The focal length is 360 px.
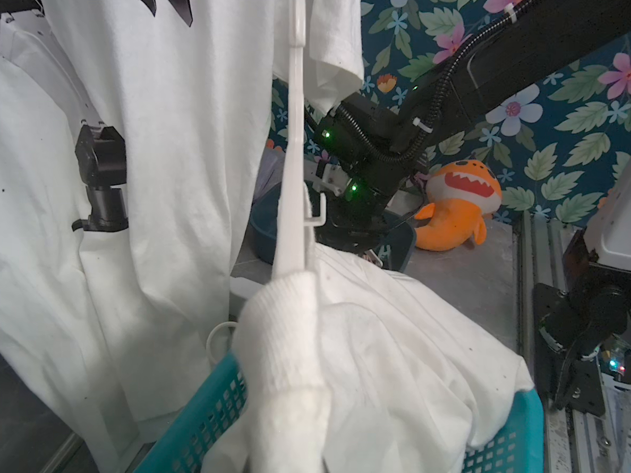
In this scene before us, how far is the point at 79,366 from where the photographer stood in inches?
11.97

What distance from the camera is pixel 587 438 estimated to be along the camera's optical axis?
420 millimetres

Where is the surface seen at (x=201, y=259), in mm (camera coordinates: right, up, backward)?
(-129, -25, -388)

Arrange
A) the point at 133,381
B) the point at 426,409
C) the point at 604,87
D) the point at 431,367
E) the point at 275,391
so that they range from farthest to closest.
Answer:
the point at 604,87 → the point at 133,381 → the point at 431,367 → the point at 426,409 → the point at 275,391

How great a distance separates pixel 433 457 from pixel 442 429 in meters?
0.022

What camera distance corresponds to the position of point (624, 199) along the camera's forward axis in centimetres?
36.2

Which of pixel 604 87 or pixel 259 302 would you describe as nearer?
pixel 259 302

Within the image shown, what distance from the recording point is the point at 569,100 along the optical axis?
0.653 m

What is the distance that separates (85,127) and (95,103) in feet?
0.078

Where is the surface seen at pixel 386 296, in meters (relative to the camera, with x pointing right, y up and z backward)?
(0.065, -0.054, -0.339)

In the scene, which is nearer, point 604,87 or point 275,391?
point 275,391

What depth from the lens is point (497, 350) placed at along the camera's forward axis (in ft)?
1.132

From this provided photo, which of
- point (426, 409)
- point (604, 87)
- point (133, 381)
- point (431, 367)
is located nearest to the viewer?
point (426, 409)

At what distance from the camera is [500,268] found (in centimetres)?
63.3

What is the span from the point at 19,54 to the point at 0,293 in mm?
179

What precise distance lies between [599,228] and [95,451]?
1.728 ft

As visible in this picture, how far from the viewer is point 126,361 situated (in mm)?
335

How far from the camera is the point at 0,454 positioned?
315 mm

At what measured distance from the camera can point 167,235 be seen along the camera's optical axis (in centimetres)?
36.0

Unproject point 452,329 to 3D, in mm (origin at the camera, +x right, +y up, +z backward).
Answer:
(127, -83, -341)

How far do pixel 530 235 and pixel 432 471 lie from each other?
56.8cm

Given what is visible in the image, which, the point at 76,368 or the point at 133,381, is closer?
the point at 76,368

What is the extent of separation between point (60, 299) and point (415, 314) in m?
0.336
